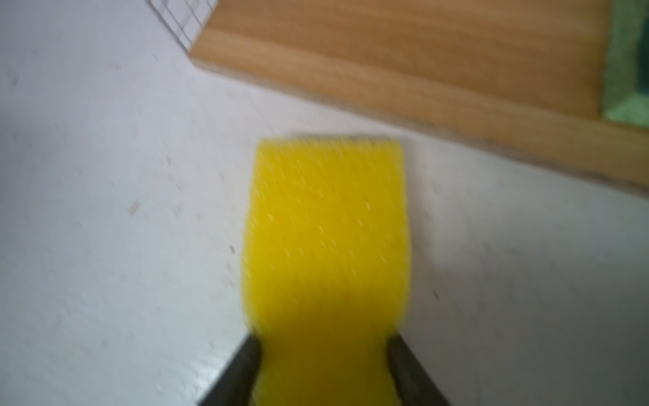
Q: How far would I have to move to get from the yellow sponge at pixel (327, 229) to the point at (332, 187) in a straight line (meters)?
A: 0.017
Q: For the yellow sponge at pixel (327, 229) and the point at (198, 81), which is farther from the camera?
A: point at (198, 81)
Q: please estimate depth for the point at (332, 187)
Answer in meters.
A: 0.095
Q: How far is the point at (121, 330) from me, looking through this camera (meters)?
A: 0.119
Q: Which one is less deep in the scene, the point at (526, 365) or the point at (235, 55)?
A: point at (526, 365)
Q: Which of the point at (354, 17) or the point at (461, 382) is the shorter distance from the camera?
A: point at (461, 382)
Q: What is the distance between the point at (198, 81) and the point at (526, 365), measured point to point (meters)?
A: 0.224
